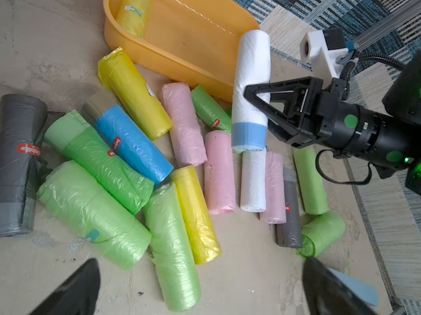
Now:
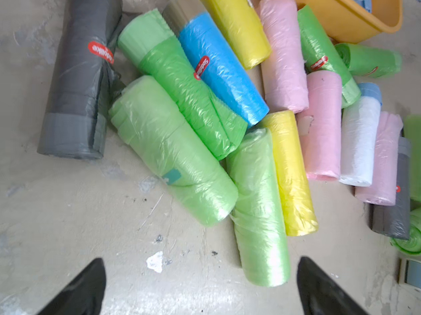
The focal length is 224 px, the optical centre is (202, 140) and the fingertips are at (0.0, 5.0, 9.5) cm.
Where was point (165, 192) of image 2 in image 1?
[92, 249]
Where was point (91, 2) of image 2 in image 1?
[19, 115]
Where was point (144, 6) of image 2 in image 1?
[68, 103]
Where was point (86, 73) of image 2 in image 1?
[15, 169]
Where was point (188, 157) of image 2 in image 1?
[104, 217]
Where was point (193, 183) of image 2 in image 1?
[110, 238]
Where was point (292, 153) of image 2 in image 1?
[195, 198]
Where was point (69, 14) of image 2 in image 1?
[1, 125]
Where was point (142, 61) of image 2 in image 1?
[64, 150]
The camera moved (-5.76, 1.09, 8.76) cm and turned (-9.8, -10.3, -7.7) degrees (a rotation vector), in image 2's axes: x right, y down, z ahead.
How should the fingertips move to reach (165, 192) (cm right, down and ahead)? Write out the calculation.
In image 1: (92, 249)
Lens distortion: small
Without the rotation = (92, 249) rotated by (9.8, 10.3, 7.7) degrees = (134, 188)
Parallax in x = 134 - 165 = -31 px
Pixels from centre = 134 - 202 = -68 px
Depth = (focal length * move right - pixels from centre * move ahead) / parallax = (224 * (-5.76) - (-68) * 8.76) / (-31) = (-1290.24 - (-595.68)) / (-31) = -694.56 / (-31) = 22.4 cm
Right of the camera ≈ -3.7 cm
Down from the camera ≈ 5.0 cm
Offset = (right, down, depth) - fingertips = (-3.7, 5.0, 22.4) - (0.0, 5.0, 9.5) = (-3.7, 0.0, 12.9) cm
Would closing now pinch that exact spot? no
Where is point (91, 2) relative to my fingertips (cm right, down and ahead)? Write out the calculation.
In image 1: (19, 115)
Lens distortion: small, but non-square pixels can throw off triangulation
Depth ≈ 18.3 cm
Right of the camera ≈ -9.1 cm
Down from the camera ≈ -10.6 cm
Offset = (right, down, depth) - fingertips = (-9.1, -10.6, 18.3) - (0.0, 5.0, 9.5) = (-9.1, -15.6, 8.8) cm
Would closing now pinch that exact spot? no
